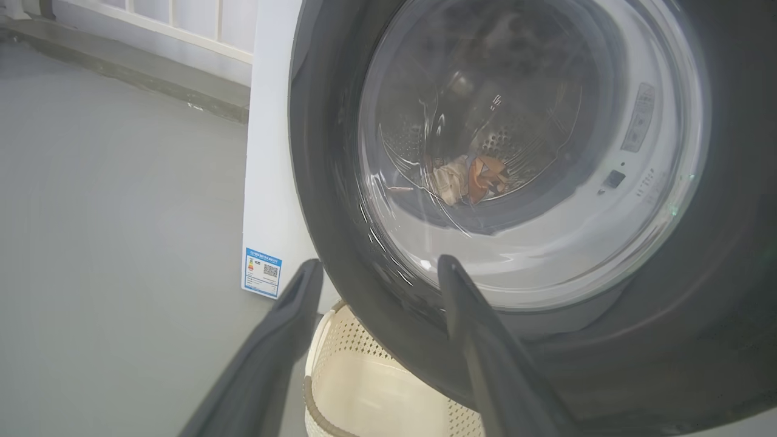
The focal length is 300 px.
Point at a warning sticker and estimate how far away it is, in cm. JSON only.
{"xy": [263, 264], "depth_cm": 53.5}
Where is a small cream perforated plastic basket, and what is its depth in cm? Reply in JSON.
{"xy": [368, 401], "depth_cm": 51.7}
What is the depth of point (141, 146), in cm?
85.7
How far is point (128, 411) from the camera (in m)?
0.38
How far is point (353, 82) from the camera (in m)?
0.34
